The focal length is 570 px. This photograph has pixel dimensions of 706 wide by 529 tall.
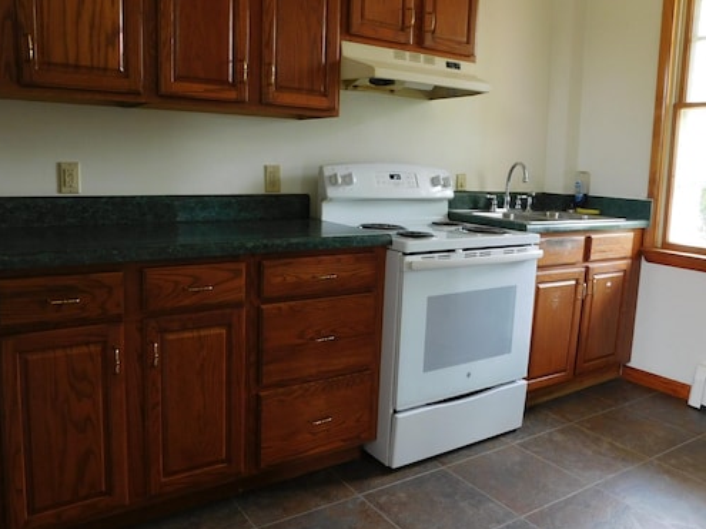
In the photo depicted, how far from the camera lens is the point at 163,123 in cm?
227

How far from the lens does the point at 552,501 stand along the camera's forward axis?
2.12 metres

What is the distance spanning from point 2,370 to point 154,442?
50cm

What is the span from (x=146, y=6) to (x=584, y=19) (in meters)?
2.74

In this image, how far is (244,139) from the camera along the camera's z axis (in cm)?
247

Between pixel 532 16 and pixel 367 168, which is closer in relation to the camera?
pixel 367 168

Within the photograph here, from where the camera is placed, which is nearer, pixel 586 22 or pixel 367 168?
pixel 367 168

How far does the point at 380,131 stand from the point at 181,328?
1.54m

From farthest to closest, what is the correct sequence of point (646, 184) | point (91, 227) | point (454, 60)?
1. point (646, 184)
2. point (454, 60)
3. point (91, 227)

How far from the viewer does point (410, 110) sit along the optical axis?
2967mm

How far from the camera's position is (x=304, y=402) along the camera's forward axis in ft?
6.87

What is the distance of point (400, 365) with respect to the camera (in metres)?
2.21

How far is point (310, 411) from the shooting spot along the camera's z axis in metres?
2.12

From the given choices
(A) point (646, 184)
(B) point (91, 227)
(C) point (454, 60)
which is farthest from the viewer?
(A) point (646, 184)

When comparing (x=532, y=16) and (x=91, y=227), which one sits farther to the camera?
(x=532, y=16)

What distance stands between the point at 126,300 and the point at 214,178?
871mm

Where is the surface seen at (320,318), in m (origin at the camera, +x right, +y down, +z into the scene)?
(-0.12, 0.19, 2.06)

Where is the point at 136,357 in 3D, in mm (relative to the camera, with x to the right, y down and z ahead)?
(-654, 279, 1741)

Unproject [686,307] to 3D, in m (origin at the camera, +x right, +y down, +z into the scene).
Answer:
(1.80, 0.23, 3.10)

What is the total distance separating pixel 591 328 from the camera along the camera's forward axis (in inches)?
121

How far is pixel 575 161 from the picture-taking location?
143 inches

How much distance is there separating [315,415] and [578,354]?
5.25 feet

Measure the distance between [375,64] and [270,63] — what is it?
43cm
